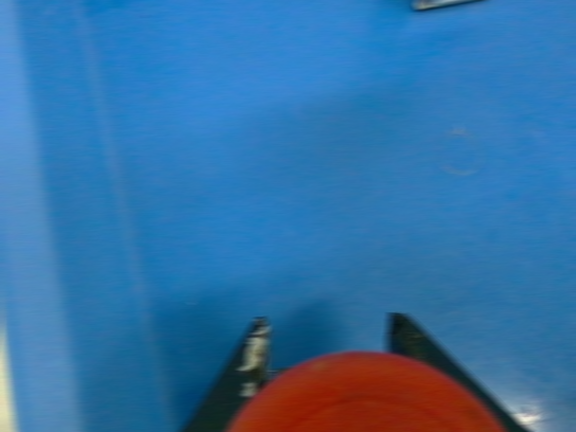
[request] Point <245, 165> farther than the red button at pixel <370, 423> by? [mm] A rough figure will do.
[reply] About 78 mm
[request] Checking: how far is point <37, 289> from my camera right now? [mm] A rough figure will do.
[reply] About 98 mm
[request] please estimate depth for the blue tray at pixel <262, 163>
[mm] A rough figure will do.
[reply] About 133 mm
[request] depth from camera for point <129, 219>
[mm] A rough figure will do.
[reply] About 124 mm
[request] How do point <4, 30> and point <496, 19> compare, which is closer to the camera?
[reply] Point <4, 30>
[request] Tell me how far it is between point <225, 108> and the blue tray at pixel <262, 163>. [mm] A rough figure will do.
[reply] About 22 mm
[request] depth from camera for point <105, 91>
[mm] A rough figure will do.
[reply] About 137 mm
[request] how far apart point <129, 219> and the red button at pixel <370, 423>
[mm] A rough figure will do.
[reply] About 93 mm
